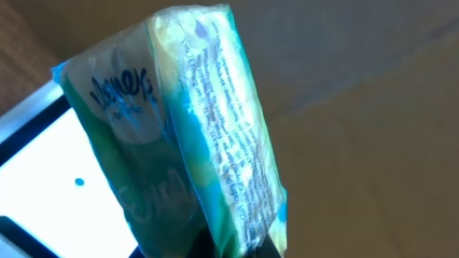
Measured from the camera, the teal packet is 7 centimetres away.
To grasp the teal packet, the gripper must open about 4 centimetres.
